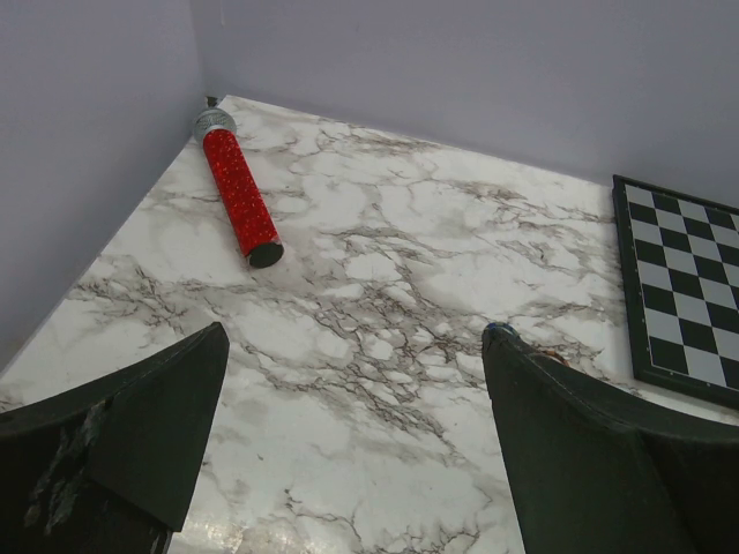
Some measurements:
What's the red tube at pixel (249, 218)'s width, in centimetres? It's about 4 centimetres across.
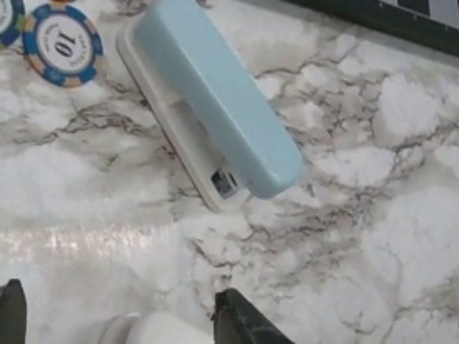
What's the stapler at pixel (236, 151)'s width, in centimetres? It's about 5 centimetres across.
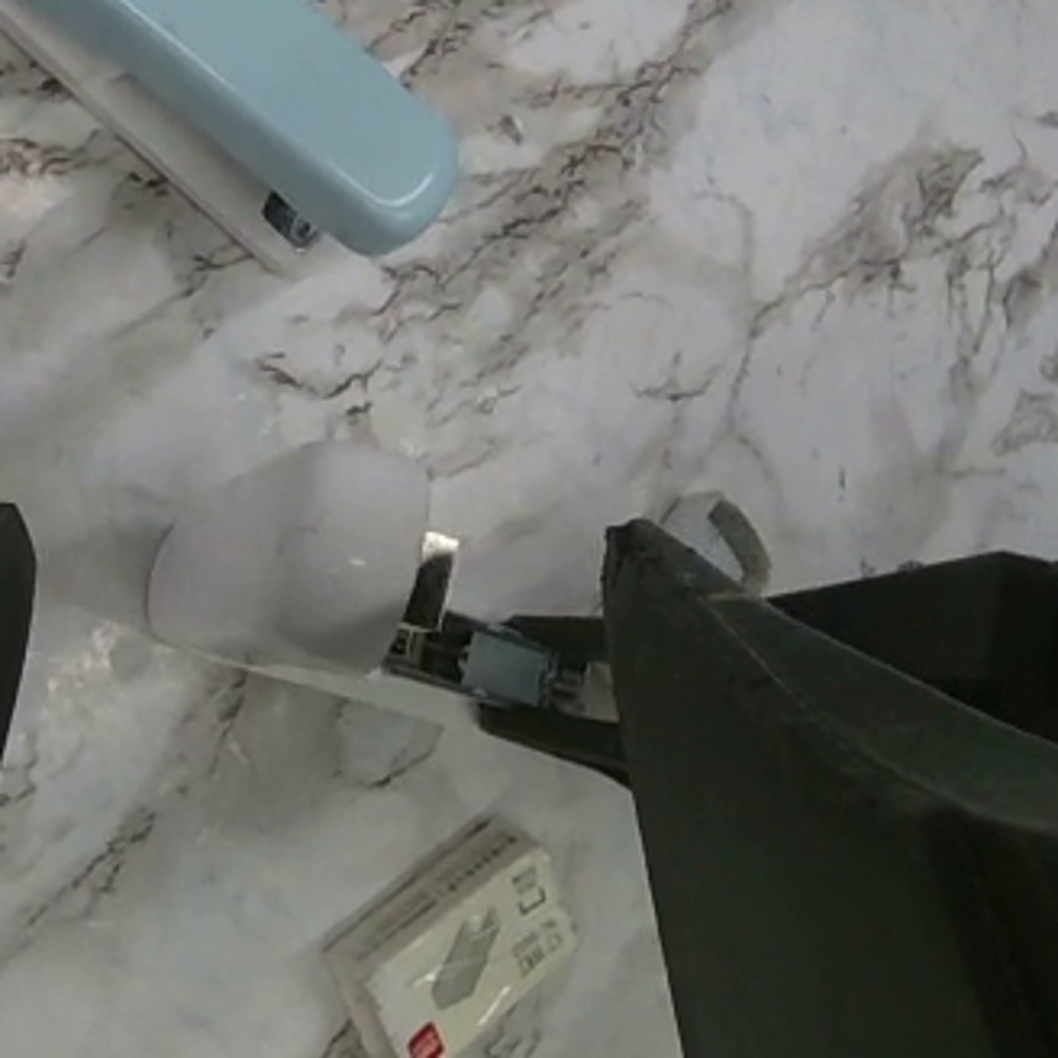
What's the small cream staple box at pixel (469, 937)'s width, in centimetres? It's about 4 centimetres across.
